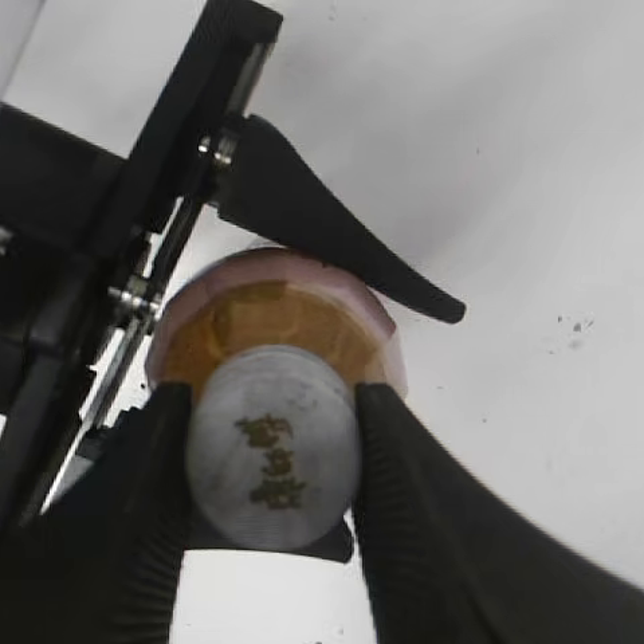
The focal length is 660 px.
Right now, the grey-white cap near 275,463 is 0.8 inches from the gripper tips.
